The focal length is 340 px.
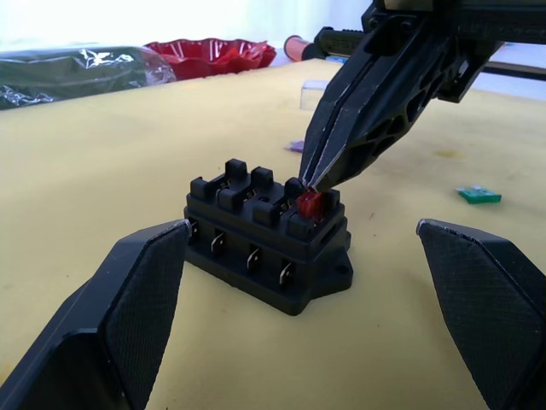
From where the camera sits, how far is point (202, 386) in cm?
10.0

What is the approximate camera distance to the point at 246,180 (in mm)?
157

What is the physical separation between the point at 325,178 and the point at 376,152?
23mm

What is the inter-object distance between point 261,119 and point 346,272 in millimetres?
226

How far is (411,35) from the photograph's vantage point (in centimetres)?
12.1

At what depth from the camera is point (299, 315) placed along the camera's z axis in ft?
0.414

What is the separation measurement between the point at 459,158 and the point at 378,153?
16.5 cm

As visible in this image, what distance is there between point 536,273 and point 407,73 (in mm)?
77

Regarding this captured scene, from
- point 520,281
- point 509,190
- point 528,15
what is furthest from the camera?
point 509,190

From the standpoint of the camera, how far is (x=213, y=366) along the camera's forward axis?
10.7 cm

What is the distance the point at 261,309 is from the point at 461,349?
0.070 m

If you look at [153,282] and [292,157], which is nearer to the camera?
[153,282]

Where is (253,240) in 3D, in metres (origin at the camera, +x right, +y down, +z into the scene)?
(-0.008, 0.016, 0.134)

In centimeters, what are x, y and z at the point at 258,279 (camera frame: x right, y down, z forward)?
(-0.6, 3.2, 13.2)

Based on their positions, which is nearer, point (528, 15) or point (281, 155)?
point (528, 15)

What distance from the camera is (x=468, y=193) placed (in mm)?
200

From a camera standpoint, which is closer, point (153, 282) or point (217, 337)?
point (153, 282)

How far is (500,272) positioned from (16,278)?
176mm

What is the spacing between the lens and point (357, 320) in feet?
0.405

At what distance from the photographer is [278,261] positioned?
13.0cm

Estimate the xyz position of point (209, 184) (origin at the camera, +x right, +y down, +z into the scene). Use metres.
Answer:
(-0.028, -0.006, 0.148)

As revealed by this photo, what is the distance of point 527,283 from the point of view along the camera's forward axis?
64 mm

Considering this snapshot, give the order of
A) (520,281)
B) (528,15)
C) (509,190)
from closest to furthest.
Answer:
(520,281), (528,15), (509,190)
